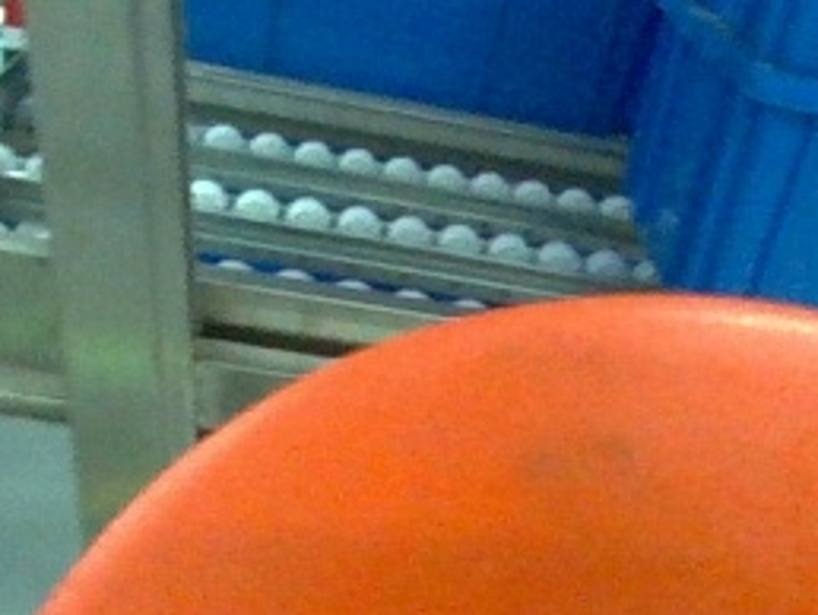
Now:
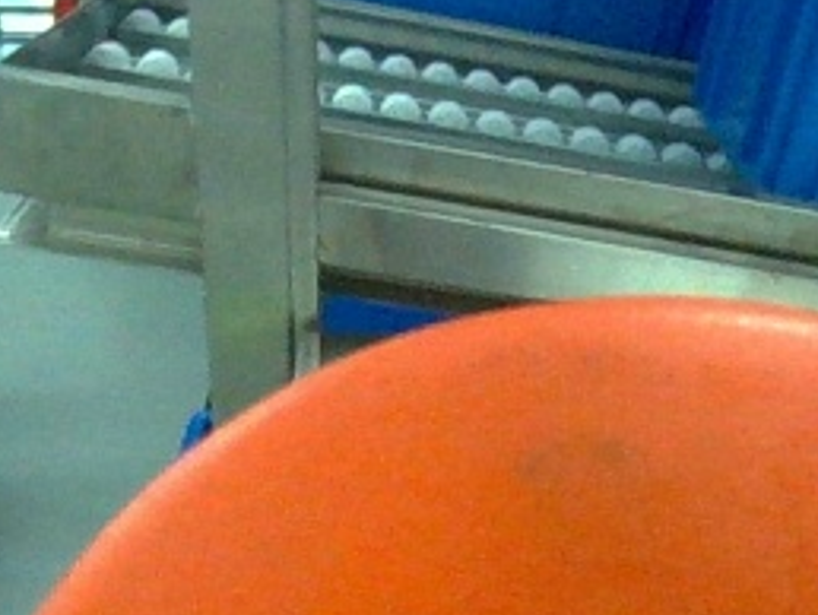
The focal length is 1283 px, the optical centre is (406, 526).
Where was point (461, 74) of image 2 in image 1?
[380, 161]
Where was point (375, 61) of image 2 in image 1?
[289, 149]
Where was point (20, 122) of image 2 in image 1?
out of view
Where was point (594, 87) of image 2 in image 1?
[522, 173]
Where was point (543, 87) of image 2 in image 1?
[468, 175]
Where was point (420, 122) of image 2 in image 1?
[327, 231]
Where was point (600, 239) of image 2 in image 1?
hidden
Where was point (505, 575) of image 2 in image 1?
moved
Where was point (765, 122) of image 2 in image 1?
[689, 255]
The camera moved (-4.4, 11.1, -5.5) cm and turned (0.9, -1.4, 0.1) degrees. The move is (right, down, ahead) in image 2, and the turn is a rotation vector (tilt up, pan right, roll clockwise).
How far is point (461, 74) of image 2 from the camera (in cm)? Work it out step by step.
Same point in image 1: (380, 161)
Lens distortion: small
With the camera's turn undone = (380, 161) rotated by (-0.9, 1.4, -0.1) degrees = (411, 183)
Disparity in y = 183 − 74 = 109 px
Pixels from centre = 183 − 526 = -343 px
Depth = (focal length × move down − pixels from centre × move ahead) ÷ disparity = (1283 × 11.1 − (-343) × (-5.5)) ÷ 109 = (14241.3 − 1886.5) ÷ 109 = 12354.8 ÷ 109 = 113.3 cm
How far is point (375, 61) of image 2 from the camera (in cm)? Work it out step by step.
Same point in image 1: (289, 149)
Lens distortion: small
With the camera's turn undone = (289, 149) rotated by (-0.9, 1.4, -0.1) degrees = (320, 172)
Disparity in y = 172 − 61 = 111 px
Pixels from centre = 172 − 526 = -354 px
Depth = (focal length × move down − pixels from centre × move ahead) ÷ disparity = (1283 × 11.1 − (-354) × (-5.5)) ÷ 111 = (14241.3 − 1947) ÷ 111 = 12294.3 ÷ 111 = 110.8 cm
